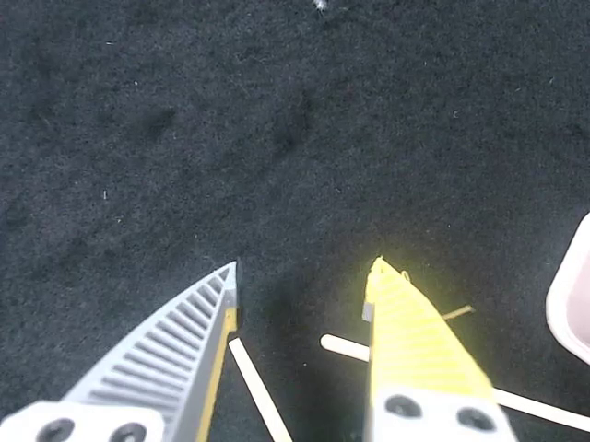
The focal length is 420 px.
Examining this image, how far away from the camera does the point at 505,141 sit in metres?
0.19

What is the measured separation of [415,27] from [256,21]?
0.07 meters

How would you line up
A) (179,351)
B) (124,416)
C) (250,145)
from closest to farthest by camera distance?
(124,416)
(179,351)
(250,145)

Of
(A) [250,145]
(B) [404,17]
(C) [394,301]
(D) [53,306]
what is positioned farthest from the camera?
(B) [404,17]

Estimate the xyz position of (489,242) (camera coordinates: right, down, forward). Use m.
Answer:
(0.089, 0.012, 0.182)

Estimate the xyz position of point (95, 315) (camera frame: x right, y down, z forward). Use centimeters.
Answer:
(-6.8, 3.7, 15.3)

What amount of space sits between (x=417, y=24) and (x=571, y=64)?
3.21 inches

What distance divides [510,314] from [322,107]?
0.389ft

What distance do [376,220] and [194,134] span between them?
0.08 meters

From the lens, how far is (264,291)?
16.3 centimetres

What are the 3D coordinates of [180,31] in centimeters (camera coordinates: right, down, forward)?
(-4.4, -7.8, 17.8)

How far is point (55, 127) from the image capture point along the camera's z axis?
0.16 meters

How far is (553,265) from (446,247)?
50mm

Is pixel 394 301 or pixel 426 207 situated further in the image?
pixel 426 207

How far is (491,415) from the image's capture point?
0.245ft

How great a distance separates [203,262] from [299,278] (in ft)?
0.12

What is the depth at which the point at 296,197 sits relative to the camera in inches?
6.79

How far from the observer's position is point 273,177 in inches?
6.79

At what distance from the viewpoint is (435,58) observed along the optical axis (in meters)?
0.20

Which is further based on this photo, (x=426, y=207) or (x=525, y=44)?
(x=525, y=44)

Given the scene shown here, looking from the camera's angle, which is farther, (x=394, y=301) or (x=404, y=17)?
(x=404, y=17)

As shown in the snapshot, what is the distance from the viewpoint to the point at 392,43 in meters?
0.19

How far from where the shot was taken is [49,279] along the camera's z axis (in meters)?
0.15
